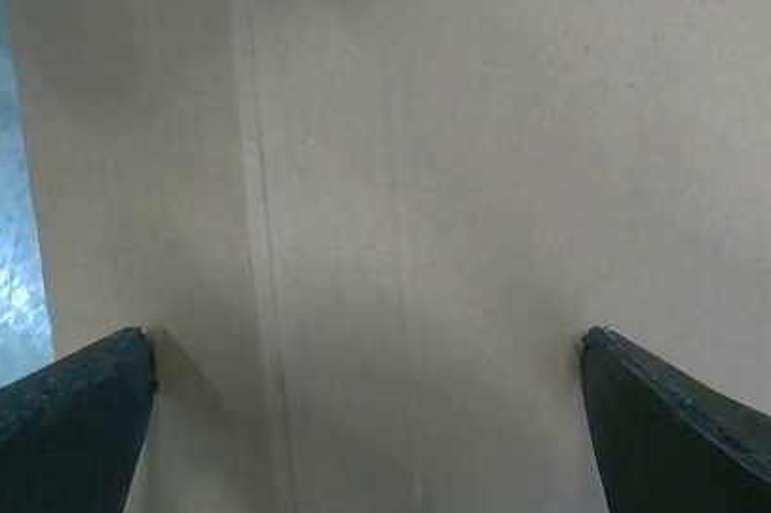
The gap between the jaw tips and the cardboard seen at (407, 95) is about 5 centimeters.
